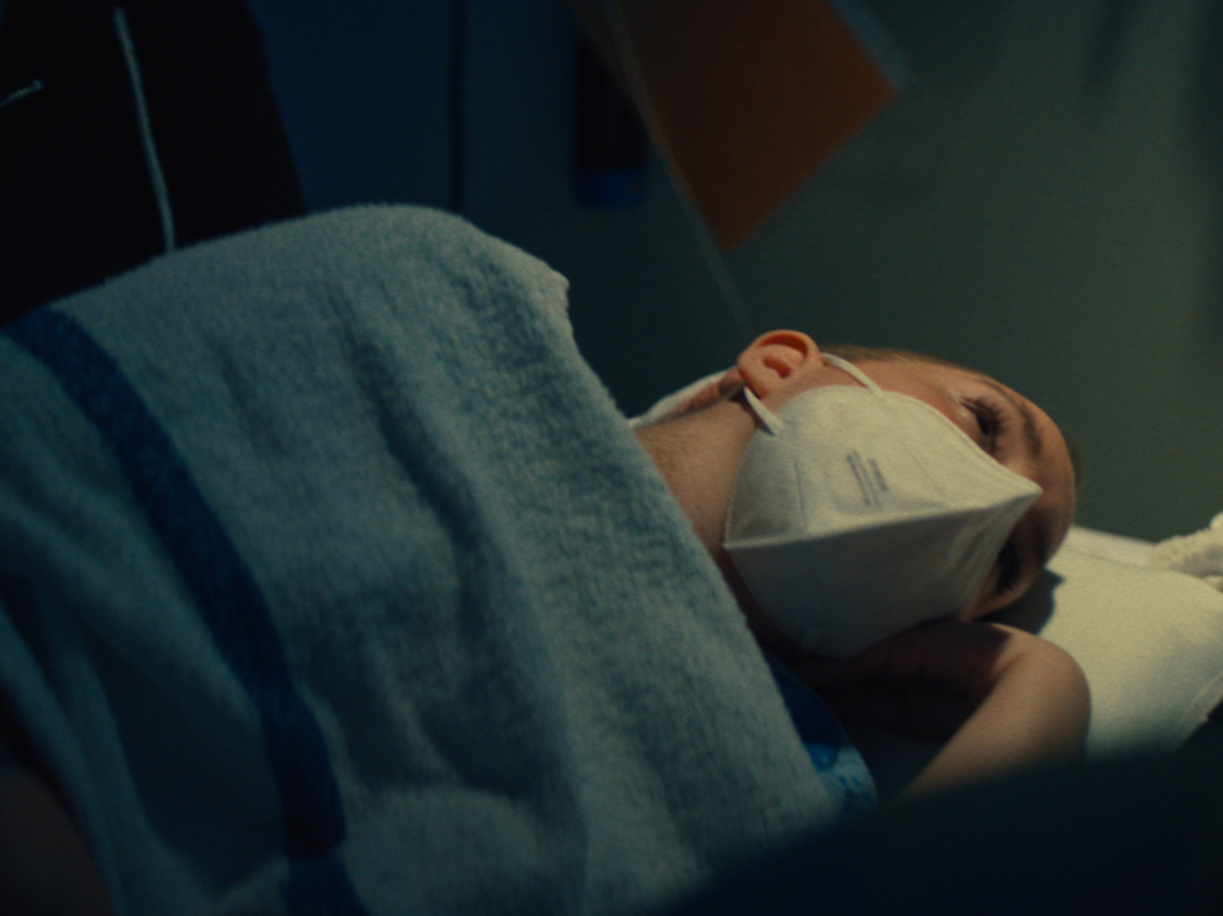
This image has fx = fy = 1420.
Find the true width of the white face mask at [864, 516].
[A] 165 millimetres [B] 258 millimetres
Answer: [A]
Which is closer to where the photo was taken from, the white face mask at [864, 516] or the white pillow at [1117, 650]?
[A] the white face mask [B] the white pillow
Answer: [A]
